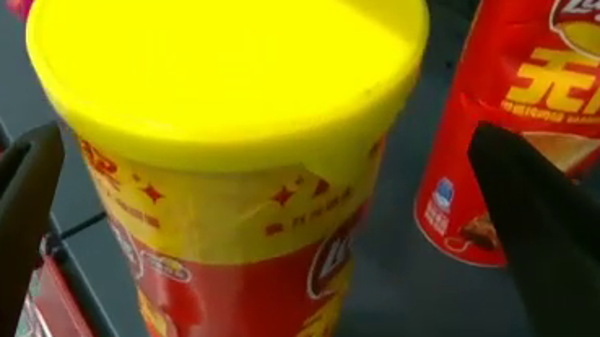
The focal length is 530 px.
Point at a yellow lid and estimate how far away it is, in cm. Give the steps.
Pixel: (226, 30)
Edge pixels: (26, 30), (421, 51)
Span in the image = √((421 - 26)² + (51 - 30)²) = 396 px
Real span ≈ 6.4 cm
Depth = focal length × real span / span in the image = 530 × 6.4 / 396 = 8.6 cm
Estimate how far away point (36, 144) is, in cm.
11.0
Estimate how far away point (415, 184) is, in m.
0.328
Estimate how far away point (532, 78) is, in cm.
20.4
